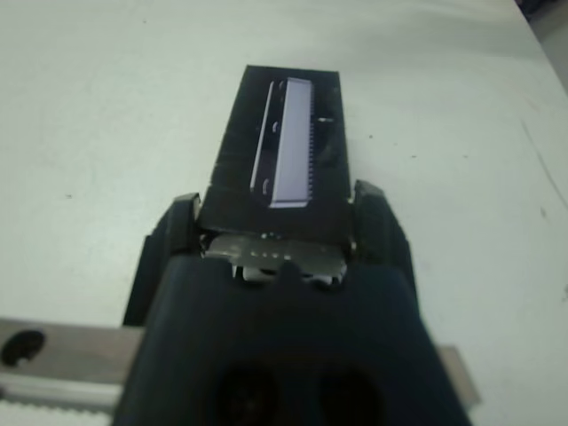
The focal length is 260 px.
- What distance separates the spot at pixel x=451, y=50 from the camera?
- 8.9 inches
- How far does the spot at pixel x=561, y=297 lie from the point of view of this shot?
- 5.4 inches
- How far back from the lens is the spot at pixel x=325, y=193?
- 3.8 inches
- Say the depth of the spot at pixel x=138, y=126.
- 7.4 inches
